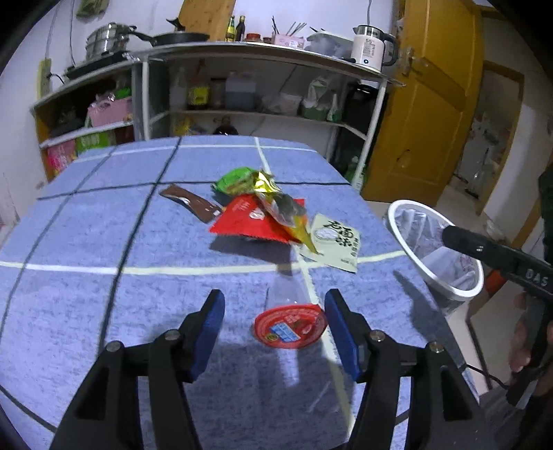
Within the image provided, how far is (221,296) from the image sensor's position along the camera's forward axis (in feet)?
0.364

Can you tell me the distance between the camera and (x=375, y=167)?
1.042 metres

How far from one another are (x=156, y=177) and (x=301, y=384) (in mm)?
310

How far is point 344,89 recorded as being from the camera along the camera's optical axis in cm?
100.7

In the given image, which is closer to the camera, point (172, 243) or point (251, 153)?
point (172, 243)

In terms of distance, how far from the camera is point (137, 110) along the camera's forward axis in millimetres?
607

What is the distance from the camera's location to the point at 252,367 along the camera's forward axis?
0.383 ft

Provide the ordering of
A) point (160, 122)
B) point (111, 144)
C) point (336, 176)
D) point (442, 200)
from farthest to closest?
point (442, 200) → point (160, 122) → point (111, 144) → point (336, 176)

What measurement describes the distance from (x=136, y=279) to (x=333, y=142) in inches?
54.08

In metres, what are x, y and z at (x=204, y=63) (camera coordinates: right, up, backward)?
(-0.345, 0.867, -0.753)

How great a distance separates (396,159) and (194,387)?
1311 mm

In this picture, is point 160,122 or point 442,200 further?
point 442,200

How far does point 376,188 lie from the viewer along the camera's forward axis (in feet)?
3.724

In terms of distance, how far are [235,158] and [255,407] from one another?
0.354 metres

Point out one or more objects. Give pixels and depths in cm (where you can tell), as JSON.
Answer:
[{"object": "bin", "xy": [436, 249], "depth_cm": 37.8}, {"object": "kettle", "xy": [370, 45]}, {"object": "yellow door", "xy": [425, 114], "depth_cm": 82.4}, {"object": "red label", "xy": [290, 325], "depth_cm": 11.6}, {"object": "blue tablecloth", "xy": [104, 312], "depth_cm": 11.9}]

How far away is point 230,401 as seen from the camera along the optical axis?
0.097 m

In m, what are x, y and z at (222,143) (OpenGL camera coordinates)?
(-0.105, 0.193, -0.399)

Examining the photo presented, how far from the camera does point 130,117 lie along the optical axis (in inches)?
24.09
